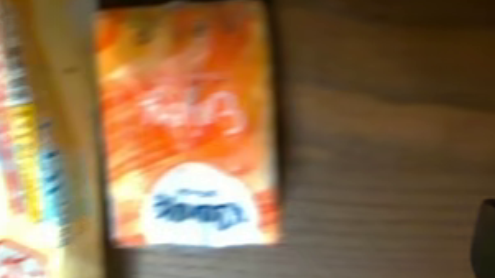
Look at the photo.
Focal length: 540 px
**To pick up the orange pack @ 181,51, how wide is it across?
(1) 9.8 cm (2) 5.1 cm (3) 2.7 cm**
(2)

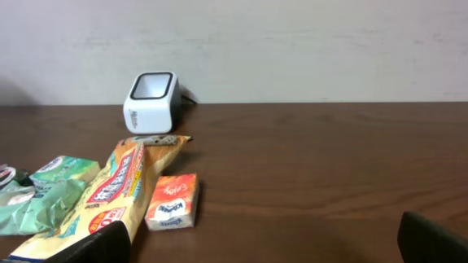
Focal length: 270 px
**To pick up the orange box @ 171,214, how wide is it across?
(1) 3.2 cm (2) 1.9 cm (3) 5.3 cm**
(3)

